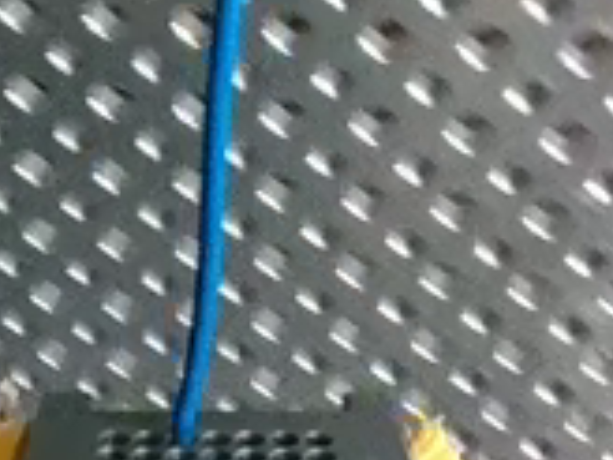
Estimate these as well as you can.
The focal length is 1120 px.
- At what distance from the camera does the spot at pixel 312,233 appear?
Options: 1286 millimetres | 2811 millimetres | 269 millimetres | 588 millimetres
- 269 millimetres
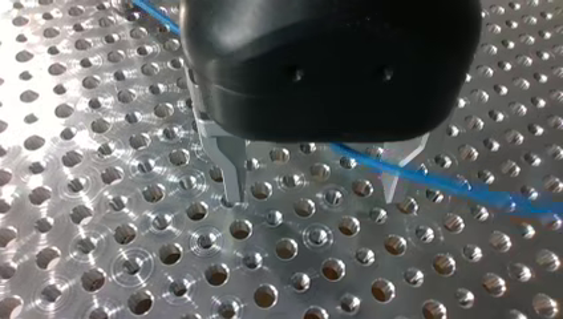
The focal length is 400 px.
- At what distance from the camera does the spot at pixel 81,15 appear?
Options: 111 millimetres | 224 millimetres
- 224 millimetres
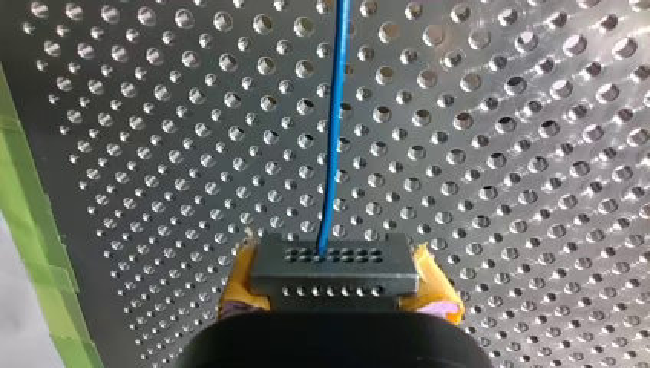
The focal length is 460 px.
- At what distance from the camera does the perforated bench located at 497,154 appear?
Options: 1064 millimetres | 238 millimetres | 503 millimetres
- 238 millimetres
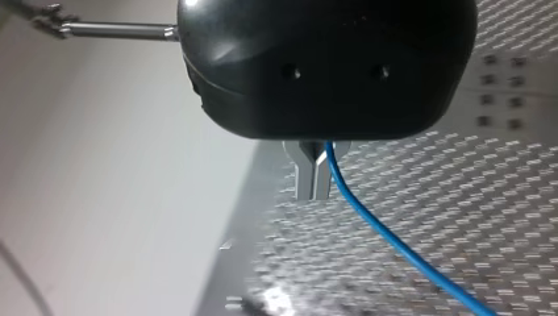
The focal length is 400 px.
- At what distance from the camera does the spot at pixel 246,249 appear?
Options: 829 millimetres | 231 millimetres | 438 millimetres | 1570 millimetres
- 438 millimetres
